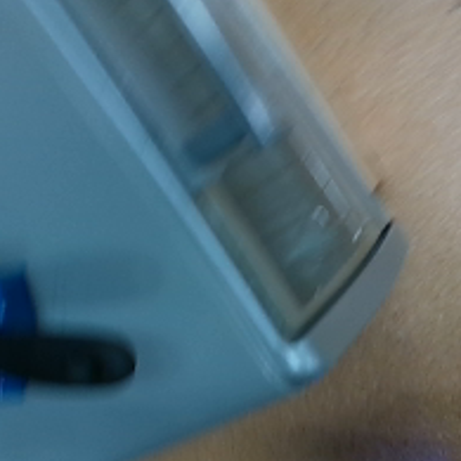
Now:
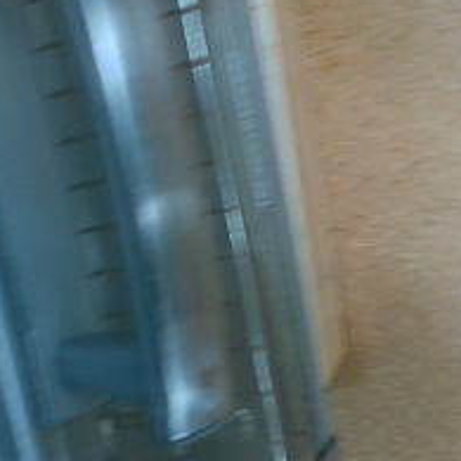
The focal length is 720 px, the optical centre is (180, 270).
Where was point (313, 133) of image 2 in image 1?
[292, 28]
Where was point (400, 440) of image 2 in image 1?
[451, 225]
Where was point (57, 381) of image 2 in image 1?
[191, 162]
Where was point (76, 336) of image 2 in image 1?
[191, 134]
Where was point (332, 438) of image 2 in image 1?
[390, 221]
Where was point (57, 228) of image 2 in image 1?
[156, 82]
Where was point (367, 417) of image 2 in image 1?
[419, 219]
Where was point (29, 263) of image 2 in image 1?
[149, 102]
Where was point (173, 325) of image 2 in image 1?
[241, 73]
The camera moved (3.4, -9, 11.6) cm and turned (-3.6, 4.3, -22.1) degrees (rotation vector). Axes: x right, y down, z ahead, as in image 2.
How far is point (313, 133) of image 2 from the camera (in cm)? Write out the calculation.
In image 1: (292, 28)
Lens distortion: small
Without the rotation = (292, 28) rotated by (3.6, -4.3, 22.1) degrees = (332, 32)
Parallax in y = 32 - 133 = -101 px
Pixels from centre = 32 - 270 = -238 px
Depth = (focal length * move down - pixels from centre * move ahead) / parallax = (720 * (-9) - (-238) * 11.6) / (-101) = (-6480 - (-2760.8)) / (-101) = -3719.2 / (-101) = 36.8 cm
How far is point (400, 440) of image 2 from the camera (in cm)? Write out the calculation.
In image 1: (451, 225)
Lens distortion: small
Without the rotation = (451, 225) rotated by (3.6, -4.3, 22.1) degrees = (398, 275)
Parallax in y = 275 - 440 = -165 px
Pixels from centre = 275 - 270 = 5 px
Depth = (focal length * move down - pixels from centre * move ahead) / parallax = (720 * (-9) - 5 * 11.6) / (-165) = (-6480 - 58) / (-165) = -6538 / (-165) = 39.6 cm
